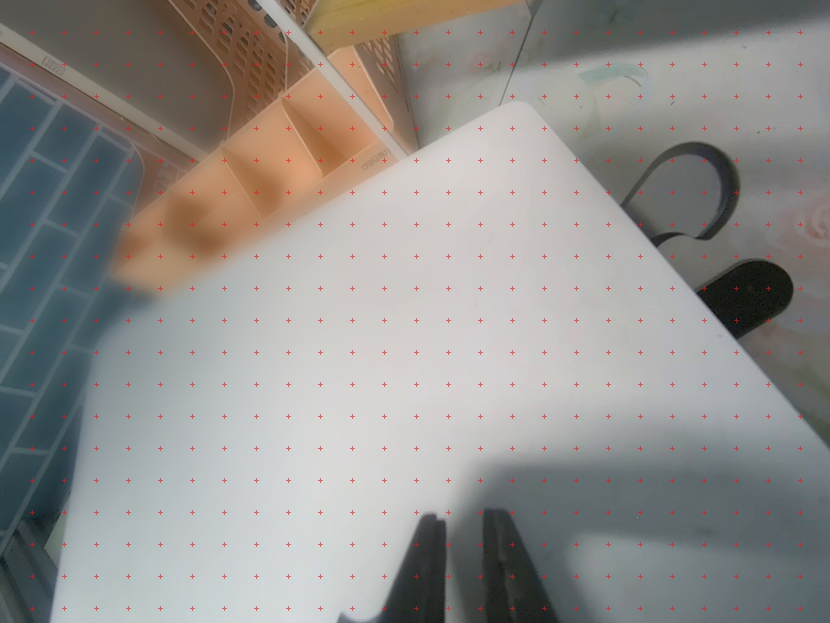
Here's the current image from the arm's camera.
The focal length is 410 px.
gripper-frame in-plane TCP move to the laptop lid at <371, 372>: 2.9 cm left, then 0.4 cm up.
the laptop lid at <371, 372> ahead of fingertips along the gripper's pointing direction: 4.9 cm.
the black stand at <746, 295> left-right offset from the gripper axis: 15.4 cm right.
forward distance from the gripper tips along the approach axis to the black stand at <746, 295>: 13.5 cm.
